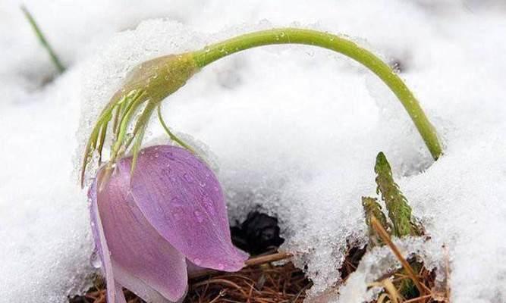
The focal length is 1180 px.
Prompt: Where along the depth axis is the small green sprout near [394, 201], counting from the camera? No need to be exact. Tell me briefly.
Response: Roughly 0.26 m.

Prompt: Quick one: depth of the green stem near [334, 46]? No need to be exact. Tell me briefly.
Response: Looks like 0.28 m.

